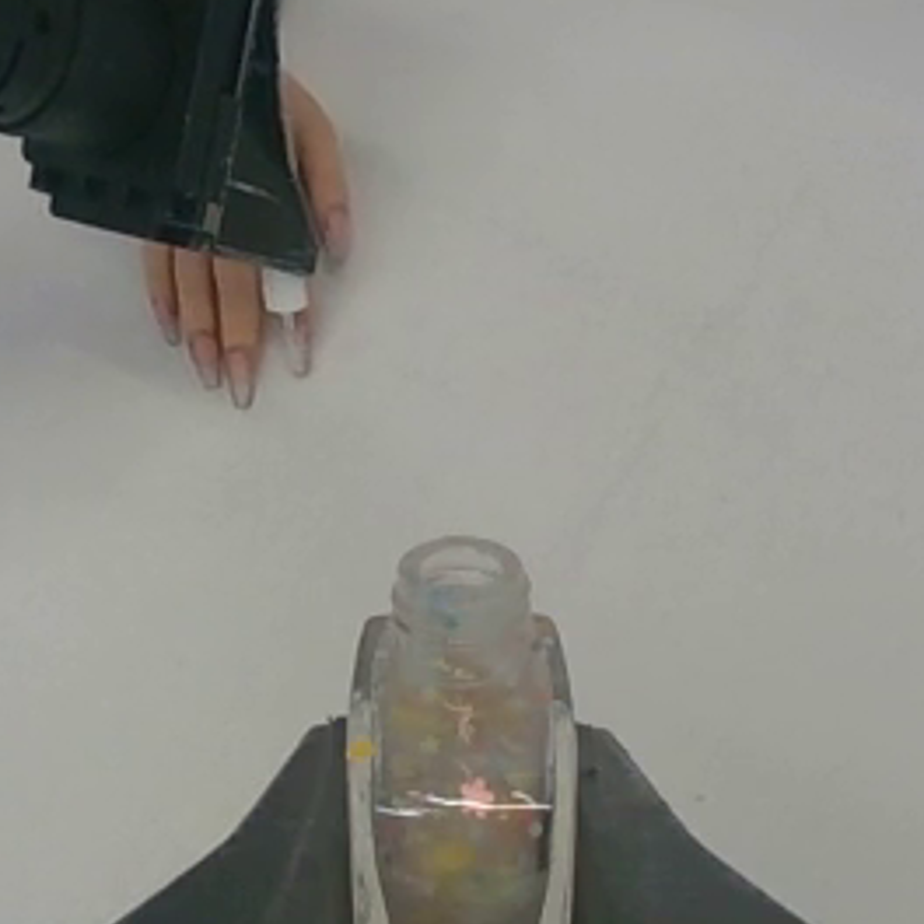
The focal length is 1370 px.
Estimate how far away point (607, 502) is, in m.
0.507
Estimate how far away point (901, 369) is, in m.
0.535
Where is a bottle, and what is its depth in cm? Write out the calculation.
Pixel: (463, 729)
Edges: (351, 798), (572, 798)
Apparent size = 572 - 351 = 221 px
Actual size ≈ 1.9 cm
Depth = focal length × actual size / apparent size = 1370 × 1.9 / 221 = 11.8 cm
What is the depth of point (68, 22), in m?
0.371
